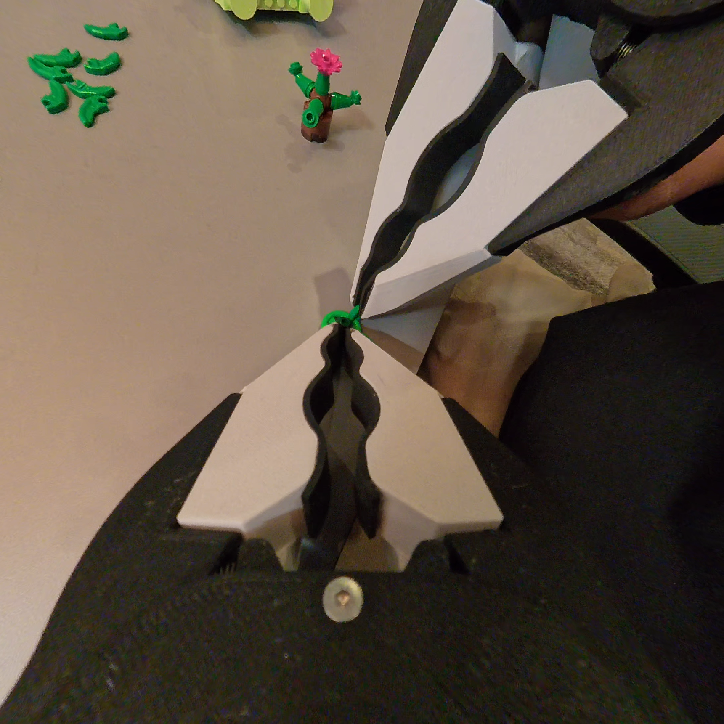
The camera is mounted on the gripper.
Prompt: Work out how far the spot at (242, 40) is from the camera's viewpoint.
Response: I'd say 0.205 m.

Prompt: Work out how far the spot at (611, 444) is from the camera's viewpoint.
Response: I'd say 0.148 m.

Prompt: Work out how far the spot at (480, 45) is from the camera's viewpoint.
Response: I'd say 0.100 m.

